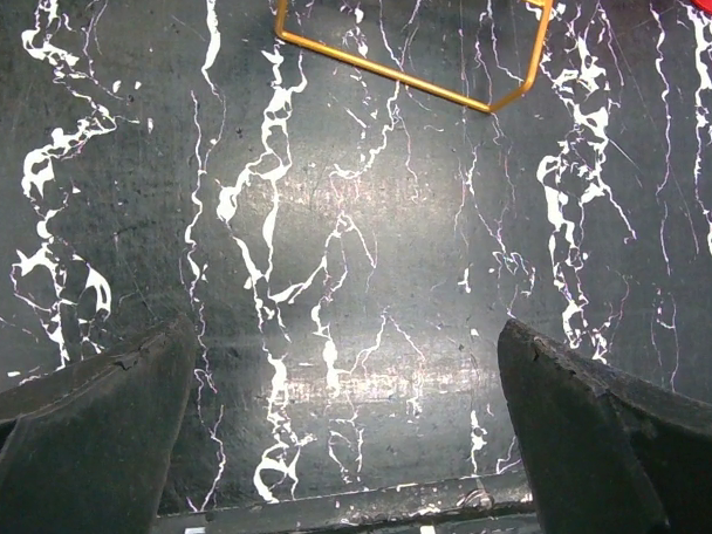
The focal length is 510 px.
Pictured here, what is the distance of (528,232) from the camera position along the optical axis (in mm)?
347

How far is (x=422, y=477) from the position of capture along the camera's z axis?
1.082 feet

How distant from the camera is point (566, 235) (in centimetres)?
35.3

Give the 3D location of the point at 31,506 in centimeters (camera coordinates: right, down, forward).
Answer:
(-4.8, 3.5, 7.3)

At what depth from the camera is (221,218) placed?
305mm

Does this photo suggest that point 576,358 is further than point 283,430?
No

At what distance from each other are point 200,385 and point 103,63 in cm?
19.7

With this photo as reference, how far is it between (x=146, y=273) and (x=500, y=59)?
0.880ft

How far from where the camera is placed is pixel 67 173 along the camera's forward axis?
287 millimetres

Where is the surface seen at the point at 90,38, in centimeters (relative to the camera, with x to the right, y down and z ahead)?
(-15.3, -13.2, 29.0)

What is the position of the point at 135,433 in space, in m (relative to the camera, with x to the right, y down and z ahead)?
(-0.048, 0.036, 0.109)

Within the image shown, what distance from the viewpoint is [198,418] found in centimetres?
30.1

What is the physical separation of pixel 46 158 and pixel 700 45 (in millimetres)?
457

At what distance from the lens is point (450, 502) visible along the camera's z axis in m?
0.34

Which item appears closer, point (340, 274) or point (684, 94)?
point (340, 274)

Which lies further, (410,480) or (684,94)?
(684,94)

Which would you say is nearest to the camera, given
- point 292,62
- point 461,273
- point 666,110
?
point 292,62

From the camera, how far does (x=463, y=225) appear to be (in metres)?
0.34

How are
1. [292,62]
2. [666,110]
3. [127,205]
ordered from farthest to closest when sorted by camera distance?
[666,110] → [292,62] → [127,205]

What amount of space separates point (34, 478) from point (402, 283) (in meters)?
0.27

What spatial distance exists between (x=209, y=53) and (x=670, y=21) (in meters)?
0.33

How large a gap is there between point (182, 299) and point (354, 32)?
198mm

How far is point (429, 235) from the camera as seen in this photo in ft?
1.09
